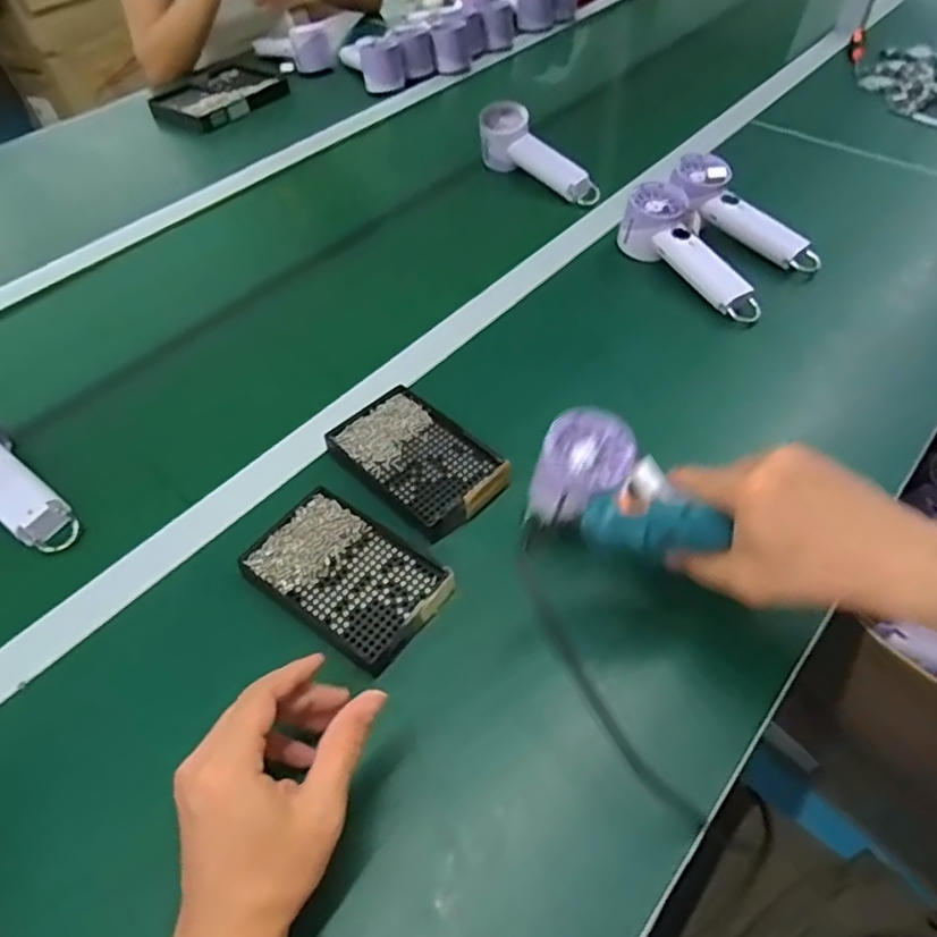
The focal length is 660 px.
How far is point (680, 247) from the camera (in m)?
0.668
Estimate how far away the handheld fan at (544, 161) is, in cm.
86.4
